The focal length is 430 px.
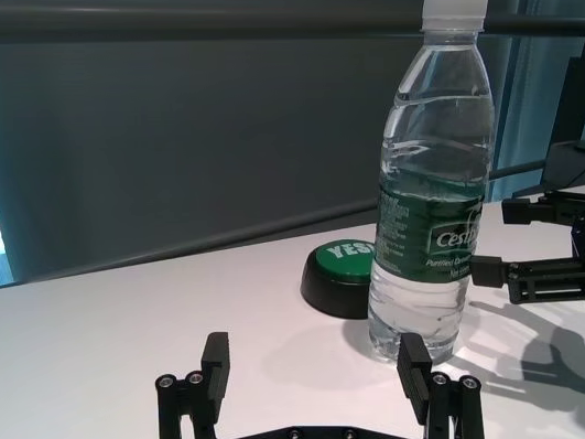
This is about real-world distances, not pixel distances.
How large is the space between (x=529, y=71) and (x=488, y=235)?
1064 millimetres

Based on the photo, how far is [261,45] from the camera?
2.763 ft

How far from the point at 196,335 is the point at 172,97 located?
1.948 ft

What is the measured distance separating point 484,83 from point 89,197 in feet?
2.486

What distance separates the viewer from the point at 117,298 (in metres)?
0.370

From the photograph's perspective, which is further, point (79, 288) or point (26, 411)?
point (79, 288)

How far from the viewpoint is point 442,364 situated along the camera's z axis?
0.293 m

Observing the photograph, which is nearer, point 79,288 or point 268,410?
point 268,410

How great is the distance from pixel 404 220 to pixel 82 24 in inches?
18.49

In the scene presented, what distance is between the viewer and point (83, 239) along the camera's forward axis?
83.1cm

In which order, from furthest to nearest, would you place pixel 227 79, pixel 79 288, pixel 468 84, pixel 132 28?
pixel 227 79
pixel 132 28
pixel 79 288
pixel 468 84

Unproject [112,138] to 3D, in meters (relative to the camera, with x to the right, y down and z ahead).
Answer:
(-0.326, -0.147, 0.786)

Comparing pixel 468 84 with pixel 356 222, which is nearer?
pixel 468 84

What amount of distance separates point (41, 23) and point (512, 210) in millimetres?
525

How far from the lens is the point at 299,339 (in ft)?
1.050

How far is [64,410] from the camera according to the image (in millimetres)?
260

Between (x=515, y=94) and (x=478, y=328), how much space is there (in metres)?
1.217

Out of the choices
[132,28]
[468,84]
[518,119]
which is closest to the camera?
[468,84]

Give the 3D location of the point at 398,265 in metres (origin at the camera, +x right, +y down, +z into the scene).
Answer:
(0.062, 0.027, 0.254)

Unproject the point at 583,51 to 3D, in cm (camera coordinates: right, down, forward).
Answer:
(73.1, -42.1, 109.3)

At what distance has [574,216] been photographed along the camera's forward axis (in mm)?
274

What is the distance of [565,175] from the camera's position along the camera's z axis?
1.108 m

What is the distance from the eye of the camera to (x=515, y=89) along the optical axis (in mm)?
1311
